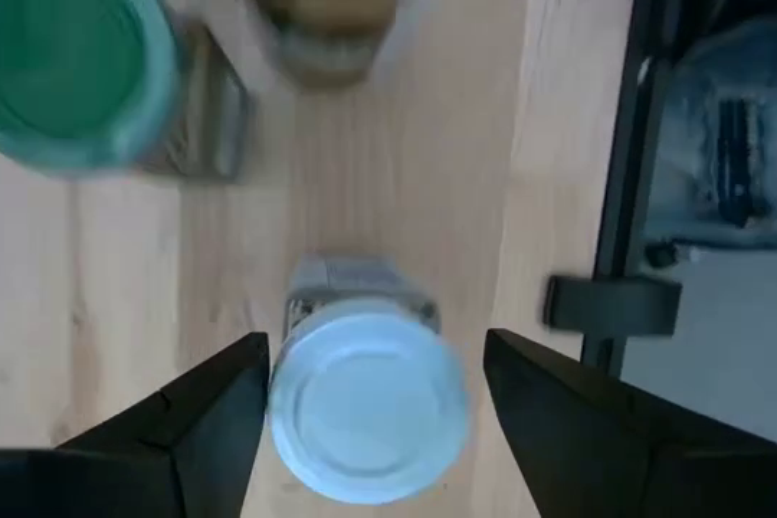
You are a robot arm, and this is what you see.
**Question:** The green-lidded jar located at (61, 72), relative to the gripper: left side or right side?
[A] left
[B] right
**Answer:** A

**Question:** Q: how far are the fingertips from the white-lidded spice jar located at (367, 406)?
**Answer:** 1.5 centimetres

